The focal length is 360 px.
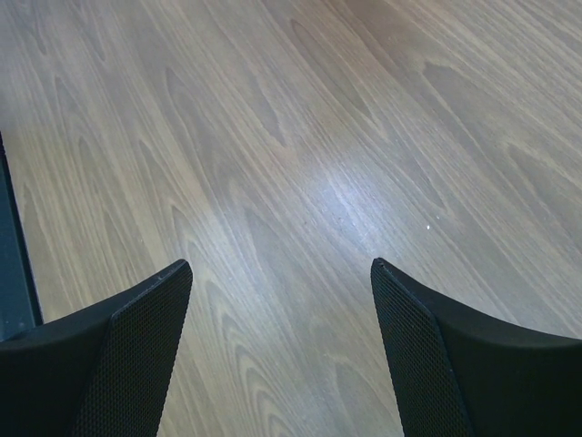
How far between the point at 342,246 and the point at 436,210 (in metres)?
0.083

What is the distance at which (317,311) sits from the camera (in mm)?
297

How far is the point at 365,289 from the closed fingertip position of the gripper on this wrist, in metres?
0.160

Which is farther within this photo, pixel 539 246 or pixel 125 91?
pixel 125 91

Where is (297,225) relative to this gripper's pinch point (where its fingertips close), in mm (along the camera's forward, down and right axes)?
(173, -15, 10)

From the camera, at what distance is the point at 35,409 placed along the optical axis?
0.204ft

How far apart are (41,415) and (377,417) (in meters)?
0.252

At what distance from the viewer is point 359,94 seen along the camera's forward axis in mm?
340

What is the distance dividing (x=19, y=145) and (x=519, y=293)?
586 mm

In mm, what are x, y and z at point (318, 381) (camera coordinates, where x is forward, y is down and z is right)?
(282, 128, 20)

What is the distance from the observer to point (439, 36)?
0.332 metres

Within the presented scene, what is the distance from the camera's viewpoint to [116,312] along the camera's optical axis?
0.092 m

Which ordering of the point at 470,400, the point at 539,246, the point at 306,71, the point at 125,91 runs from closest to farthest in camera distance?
1. the point at 470,400
2. the point at 539,246
3. the point at 306,71
4. the point at 125,91

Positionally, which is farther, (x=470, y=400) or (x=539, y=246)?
(x=539, y=246)

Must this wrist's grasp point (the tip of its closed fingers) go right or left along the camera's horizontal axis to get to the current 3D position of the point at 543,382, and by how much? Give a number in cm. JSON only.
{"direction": "right", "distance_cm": 4.2}

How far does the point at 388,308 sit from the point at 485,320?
0.137 feet

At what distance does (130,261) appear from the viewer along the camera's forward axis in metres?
0.364

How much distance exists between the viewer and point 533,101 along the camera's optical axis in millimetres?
292

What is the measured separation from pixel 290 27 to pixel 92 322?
1.262 feet

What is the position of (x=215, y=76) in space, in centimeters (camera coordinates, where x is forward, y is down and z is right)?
(39.8, -16.2, -8.7)

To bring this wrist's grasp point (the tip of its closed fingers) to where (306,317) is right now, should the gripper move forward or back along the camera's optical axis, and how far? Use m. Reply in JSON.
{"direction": "forward", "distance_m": 0.149}

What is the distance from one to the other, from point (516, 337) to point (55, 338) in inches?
3.64

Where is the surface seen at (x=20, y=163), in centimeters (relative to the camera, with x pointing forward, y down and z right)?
(45.5, -7.3, -35.2)

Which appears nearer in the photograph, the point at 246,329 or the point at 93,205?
the point at 246,329

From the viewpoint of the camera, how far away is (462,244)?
0.279 metres

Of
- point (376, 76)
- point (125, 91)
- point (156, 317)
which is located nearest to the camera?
point (156, 317)

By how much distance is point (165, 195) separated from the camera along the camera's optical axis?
0.374m
